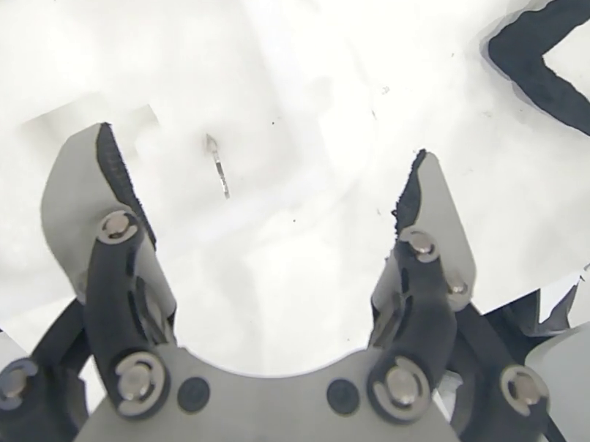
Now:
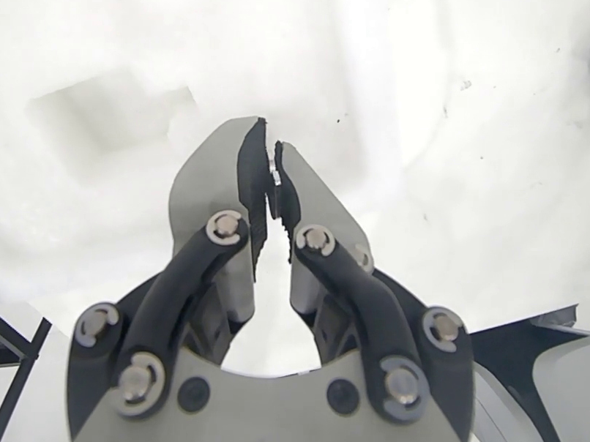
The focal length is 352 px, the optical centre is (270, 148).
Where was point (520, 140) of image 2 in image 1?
[442, 132]
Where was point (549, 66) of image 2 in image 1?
[449, 67]
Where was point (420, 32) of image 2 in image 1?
[338, 50]
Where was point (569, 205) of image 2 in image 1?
[503, 188]
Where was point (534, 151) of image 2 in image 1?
[456, 141]
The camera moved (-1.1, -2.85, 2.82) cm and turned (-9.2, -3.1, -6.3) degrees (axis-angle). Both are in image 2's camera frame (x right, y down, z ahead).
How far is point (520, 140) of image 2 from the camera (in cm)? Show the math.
Same point in image 1: (442, 132)
Lens distortion: too large to triangulate
Depth ≈ 18.9 cm
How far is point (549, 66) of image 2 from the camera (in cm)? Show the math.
Same point in image 1: (449, 67)
Lens distortion: too large to triangulate
Depth ≈ 16.6 cm
